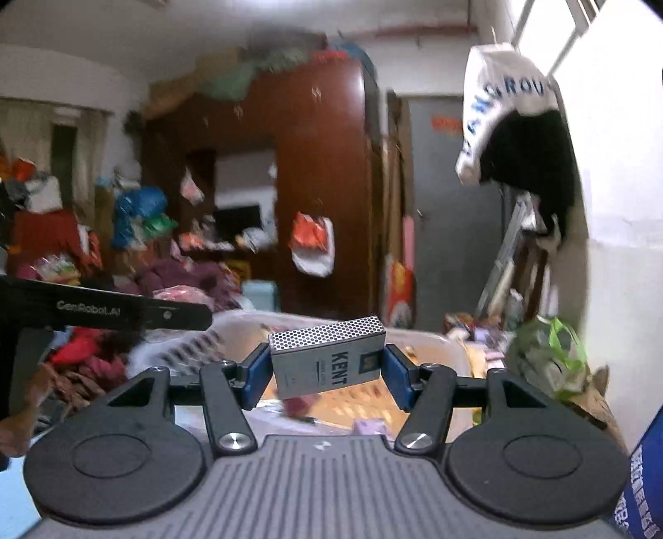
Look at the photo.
What's your best estimate of how long the grey Kent box is?
A. 0.03 m
B. 0.07 m
C. 0.02 m
D. 0.05 m
=> D
What depth does the camera see the tall brown wardrobe at?
A. 1.22 m
B. 2.36 m
=> B
Need depth of the grey Kent box from the camera.
A. 0.21 m
B. 0.13 m
=> B
